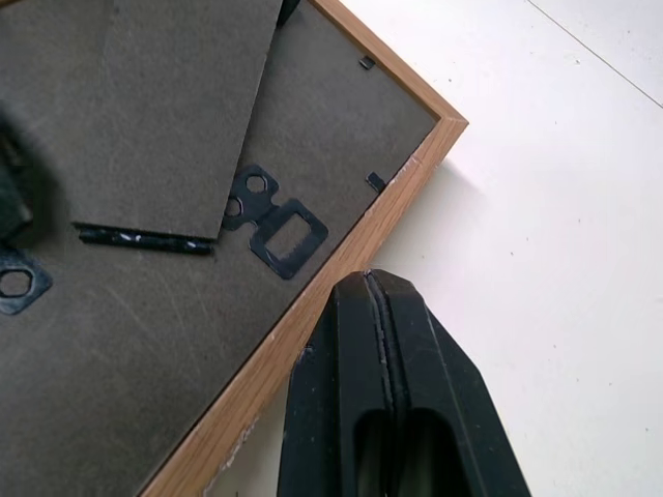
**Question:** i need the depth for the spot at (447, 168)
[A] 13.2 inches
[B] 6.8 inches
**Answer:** [B] 6.8 inches

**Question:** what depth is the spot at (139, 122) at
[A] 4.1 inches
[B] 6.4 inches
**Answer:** [A] 4.1 inches

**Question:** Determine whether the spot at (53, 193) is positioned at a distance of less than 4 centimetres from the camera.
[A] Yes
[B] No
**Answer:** [B] No

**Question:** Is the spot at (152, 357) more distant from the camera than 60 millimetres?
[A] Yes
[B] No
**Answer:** [A] Yes

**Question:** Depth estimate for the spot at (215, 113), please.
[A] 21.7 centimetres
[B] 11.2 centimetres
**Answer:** [B] 11.2 centimetres

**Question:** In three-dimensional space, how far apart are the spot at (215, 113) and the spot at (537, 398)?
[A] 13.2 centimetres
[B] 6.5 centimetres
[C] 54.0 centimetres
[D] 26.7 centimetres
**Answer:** [A] 13.2 centimetres

